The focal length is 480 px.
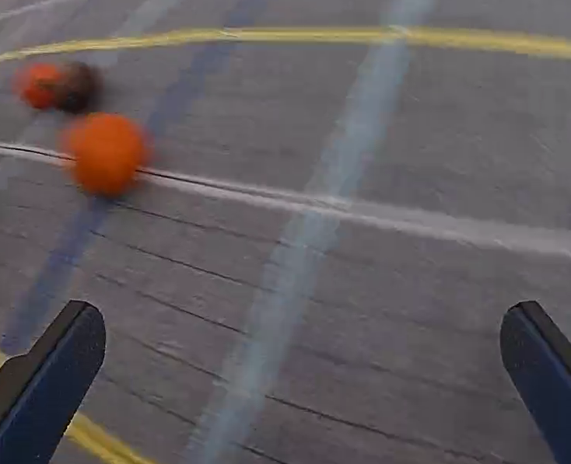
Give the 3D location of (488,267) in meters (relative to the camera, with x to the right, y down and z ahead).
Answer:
(0.063, 0.012, 0.140)

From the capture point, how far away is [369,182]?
17.4cm

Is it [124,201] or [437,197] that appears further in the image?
[124,201]

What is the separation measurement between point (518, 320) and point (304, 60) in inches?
6.91

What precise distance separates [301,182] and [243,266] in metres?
0.041

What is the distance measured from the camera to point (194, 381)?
0.483 feet

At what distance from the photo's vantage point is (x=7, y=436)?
65mm

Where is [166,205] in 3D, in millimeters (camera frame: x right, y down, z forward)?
(-50, -10, 198)

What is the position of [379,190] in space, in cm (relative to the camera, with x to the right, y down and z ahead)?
(3.4, -1.5, 17.1)

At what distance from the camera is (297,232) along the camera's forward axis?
17.0cm

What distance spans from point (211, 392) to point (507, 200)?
0.115m

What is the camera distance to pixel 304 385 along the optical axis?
5.38 inches

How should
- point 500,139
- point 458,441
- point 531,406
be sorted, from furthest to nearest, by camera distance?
point 500,139 > point 458,441 > point 531,406

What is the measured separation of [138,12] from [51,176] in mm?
178

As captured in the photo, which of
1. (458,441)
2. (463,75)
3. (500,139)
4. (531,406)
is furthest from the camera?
(463,75)

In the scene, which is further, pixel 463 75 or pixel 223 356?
pixel 463 75

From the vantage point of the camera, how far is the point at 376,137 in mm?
186

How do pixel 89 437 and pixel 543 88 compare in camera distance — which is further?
pixel 543 88

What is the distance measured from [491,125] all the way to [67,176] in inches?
8.12

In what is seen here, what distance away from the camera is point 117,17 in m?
0.350

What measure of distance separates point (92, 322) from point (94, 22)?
34.8 cm

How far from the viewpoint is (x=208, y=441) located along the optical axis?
0.439 ft

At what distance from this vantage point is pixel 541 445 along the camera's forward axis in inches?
4.10
